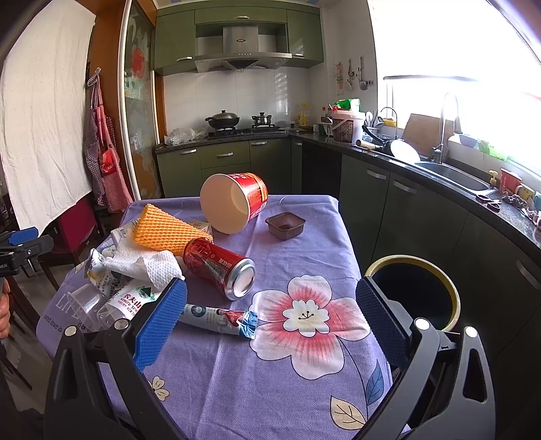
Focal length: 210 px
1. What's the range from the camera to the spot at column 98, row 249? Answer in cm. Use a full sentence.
In camera coordinates, the spot at column 98, row 249 has a depth of 40.1 centimetres.
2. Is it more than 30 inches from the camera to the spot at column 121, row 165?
Yes.
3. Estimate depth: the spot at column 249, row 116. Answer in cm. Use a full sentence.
The spot at column 249, row 116 lies at roughly 213.2 centimetres from the camera.
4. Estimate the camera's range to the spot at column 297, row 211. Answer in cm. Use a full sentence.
The spot at column 297, row 211 lies at roughly 52.1 centimetres from the camera.
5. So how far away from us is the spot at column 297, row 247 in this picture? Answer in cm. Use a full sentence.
Measured from the camera, the spot at column 297, row 247 is 40.0 centimetres away.
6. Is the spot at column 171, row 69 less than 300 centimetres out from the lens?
Yes.
